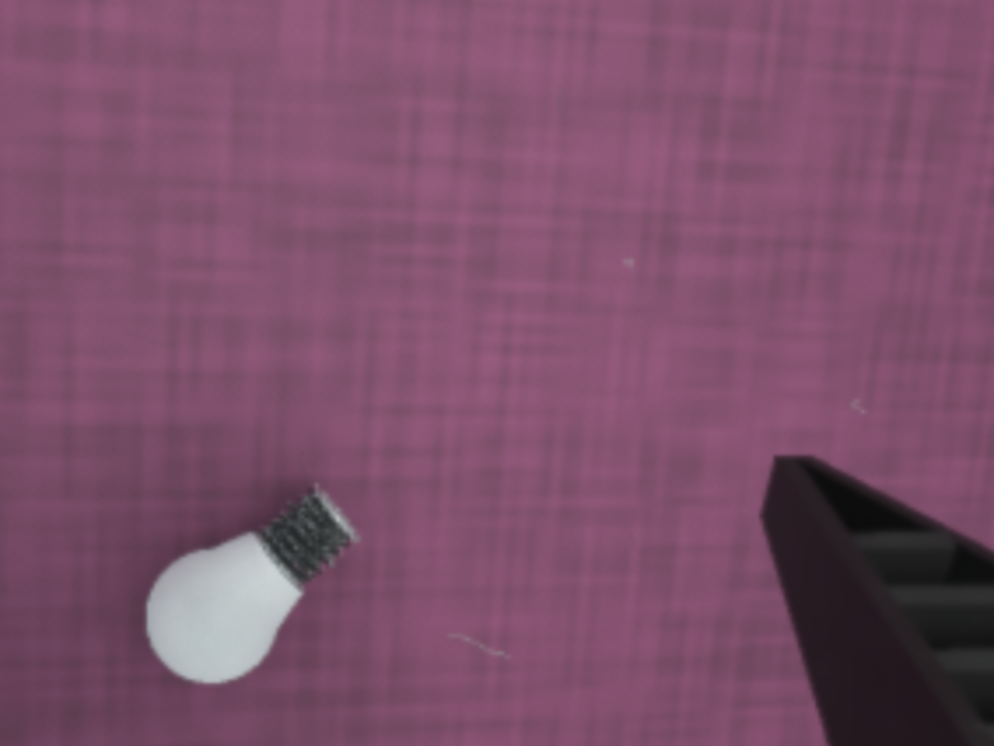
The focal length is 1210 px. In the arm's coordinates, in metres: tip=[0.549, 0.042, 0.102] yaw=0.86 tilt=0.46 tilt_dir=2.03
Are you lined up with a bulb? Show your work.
Bulb: pixel (243, 590)
Spot straight below the gripper: (214, 279)
Gap right in the picture ≈ 0.003 m
Gap up in the picture ≈ -0.062 m
Picture right, in the arm's axes = (cos(yaw), sin(yaw)) = (cos(0.86), sin(0.86)) = (0.652, 0.758)
Picture up, in the arm's axes = (-sin(yaw), cos(yaw)) = (-0.758, 0.652)
Move = gap right * picture right + gap up * picture up = 0.003 * (0.652, 0.758) + (-0.062) * (-0.758, 0.652) = (0.049, -0.038) m
Goal = tip + move = (0.549, 0.042) + (0.049, -0.038) = (0.598, 0.004) m
Distance to move = sqrt(0.049^2 + (-0.038)^2) = 0.062 m
Lined up (within 0.02 m)? 0.062 >= 0.02, so no
